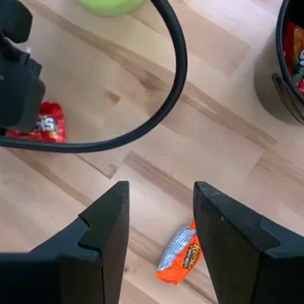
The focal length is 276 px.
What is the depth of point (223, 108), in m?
0.315
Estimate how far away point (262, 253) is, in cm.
5.8
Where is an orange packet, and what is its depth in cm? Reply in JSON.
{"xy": [178, 252], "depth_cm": 30.2}
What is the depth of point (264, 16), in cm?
31.2
